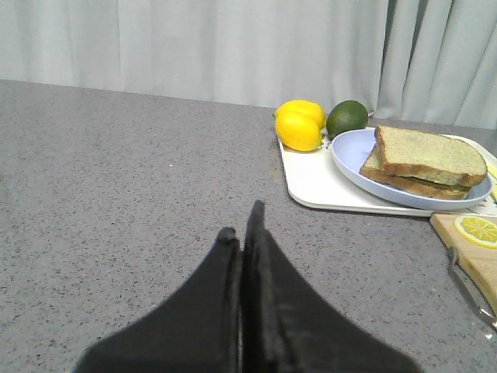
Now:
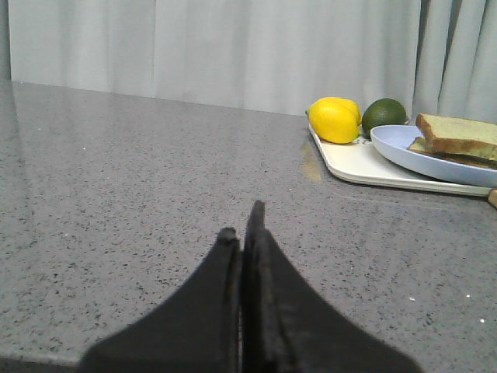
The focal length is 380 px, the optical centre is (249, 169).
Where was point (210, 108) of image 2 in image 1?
[180, 102]
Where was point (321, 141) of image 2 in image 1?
[286, 149]
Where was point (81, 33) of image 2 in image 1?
[42, 26]
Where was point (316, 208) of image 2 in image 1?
hidden
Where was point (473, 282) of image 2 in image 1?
[396, 328]
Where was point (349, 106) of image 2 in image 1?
[313, 111]
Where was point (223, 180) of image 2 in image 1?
[188, 213]
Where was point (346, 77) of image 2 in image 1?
[315, 70]
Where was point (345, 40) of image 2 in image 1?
[314, 35]
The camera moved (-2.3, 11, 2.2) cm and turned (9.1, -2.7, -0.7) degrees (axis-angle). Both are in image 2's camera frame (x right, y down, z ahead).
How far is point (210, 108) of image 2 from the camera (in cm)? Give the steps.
Same point in image 1: (180, 102)
Lens distortion: small
Without the rotation = (180, 102) rotated by (-9.1, 2.7, 0.7) degrees = (200, 163)
Shift in y = 163 − 108 = 55 px
Pixels from centre = 163 − 169 = -6 px
Depth = (focal length × move down − pixels from centre × move ahead) / shift = (380 × 11 − (-6) × 2.2) / 55 = (4180 − (-13.2)) / 55 = 4193.2 / 55 = 76.2 cm
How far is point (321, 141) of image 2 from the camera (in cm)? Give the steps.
Same point in image 1: (286, 149)
Lens distortion: small
Without the rotation = (286, 149) rotated by (-9.1, 2.7, 0.7) degrees = (304, 210)
Shift in y = 210 − 141 = 69 px
Pixels from centre = 210 − 169 = 41 px
Depth = (focal length × move down − pixels from centre × move ahead) / shift = (380 × 11 − 41 × 2.2) / 69 = (4180 − 90.2) / 69 = 4089.8 / 69 = 59.3 cm
